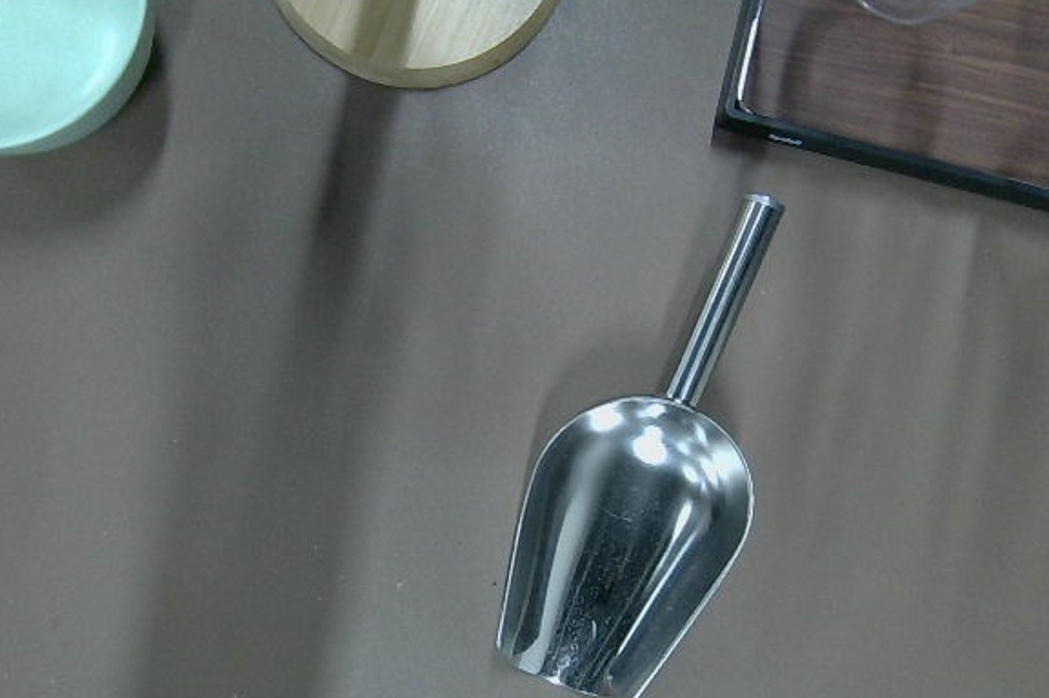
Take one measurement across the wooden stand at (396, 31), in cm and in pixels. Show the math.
Physical size: about 11.3 cm
Edges: (297, 31), (537, 31)
Size in the image = 537 - 297 = 240 px
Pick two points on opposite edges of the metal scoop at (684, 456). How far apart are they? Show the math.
Physical size: about 7.6 cm
Edges: (600, 406), (751, 496)
Size in the image = sqrt((751 - 600)^2 + (496 - 406)^2) = 176 px
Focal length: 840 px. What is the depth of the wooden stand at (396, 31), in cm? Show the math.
Distance from the camera = focal length * physical size / size in the image = 840 * 11.3 / 240 = 39.5 cm
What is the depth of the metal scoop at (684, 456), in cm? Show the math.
Distance from the camera = focal length * physical size / size in the image = 840 * 7.6 / 176 = 36.3 cm
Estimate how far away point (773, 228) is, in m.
0.35
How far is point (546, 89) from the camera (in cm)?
40.4
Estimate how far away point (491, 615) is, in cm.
40.2
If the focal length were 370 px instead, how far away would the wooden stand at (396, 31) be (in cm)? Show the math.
Distance from the camera = focal length * physical size / size in the image = 370 * 11.3 / 240 = 17.4 cm
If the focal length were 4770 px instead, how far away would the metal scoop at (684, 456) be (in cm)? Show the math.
Distance from the camera = focal length * physical size / size in the image = 4770 * 7.6 / 176 = 206.0 cm
